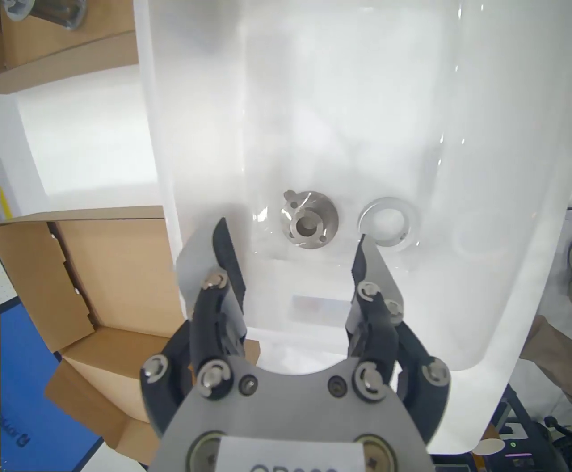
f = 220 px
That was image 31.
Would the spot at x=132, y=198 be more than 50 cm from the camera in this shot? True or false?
false
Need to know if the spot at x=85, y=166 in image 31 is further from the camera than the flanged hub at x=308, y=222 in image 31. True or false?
true
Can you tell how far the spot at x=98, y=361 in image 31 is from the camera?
roughly 26.9 cm
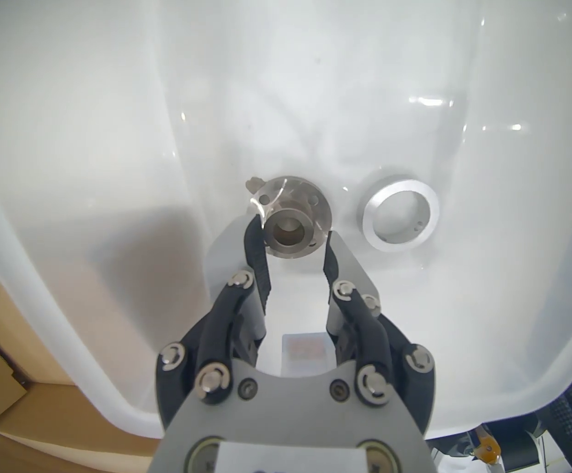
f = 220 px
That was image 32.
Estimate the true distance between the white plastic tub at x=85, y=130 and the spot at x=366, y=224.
roughly 14.6 cm
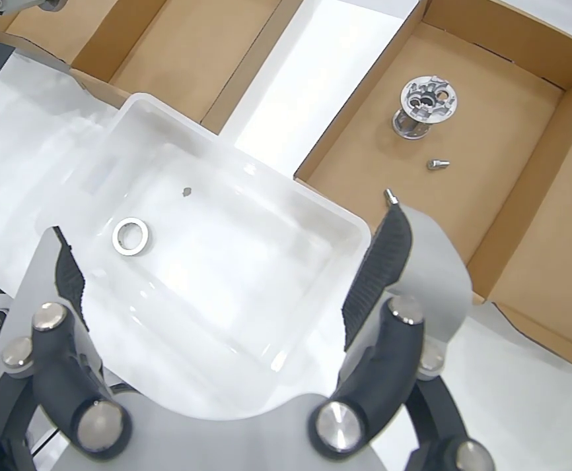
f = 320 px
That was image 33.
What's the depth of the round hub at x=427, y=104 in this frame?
roughly 35.5 cm
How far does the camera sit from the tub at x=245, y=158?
roughly 32.4 cm
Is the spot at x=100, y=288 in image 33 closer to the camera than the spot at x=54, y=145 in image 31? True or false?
false
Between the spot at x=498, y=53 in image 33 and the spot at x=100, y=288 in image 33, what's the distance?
roughly 60.2 cm
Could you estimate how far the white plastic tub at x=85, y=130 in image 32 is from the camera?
roughly 7.3 cm
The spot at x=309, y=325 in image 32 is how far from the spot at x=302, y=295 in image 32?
roughly 3.3 cm
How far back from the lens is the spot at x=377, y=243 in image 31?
roughly 19.6 cm
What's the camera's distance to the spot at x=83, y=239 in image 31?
roughly 26.2 cm
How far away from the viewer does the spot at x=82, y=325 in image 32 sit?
roughly 6.9 cm
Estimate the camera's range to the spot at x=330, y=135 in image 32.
roughly 12.8 cm
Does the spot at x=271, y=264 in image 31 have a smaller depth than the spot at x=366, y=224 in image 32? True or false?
false
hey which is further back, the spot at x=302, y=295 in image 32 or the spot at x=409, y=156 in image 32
the spot at x=302, y=295 in image 32
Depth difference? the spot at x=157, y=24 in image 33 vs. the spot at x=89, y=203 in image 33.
roughly 5.9 cm
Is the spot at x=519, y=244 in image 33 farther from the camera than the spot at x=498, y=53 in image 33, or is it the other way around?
the spot at x=498, y=53 in image 33
